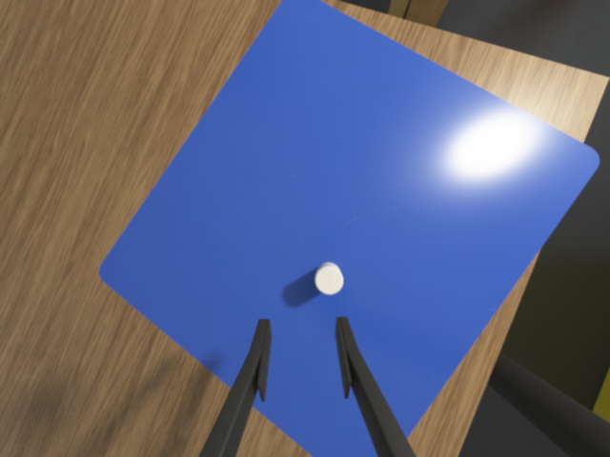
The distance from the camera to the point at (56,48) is 297 millimeters.
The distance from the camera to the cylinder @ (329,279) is 202 millimeters.
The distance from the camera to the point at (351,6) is 260 millimeters.
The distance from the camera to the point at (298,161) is 255 millimeters.
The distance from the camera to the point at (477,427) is 1020 millimeters.
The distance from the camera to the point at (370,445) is 229 millimeters.
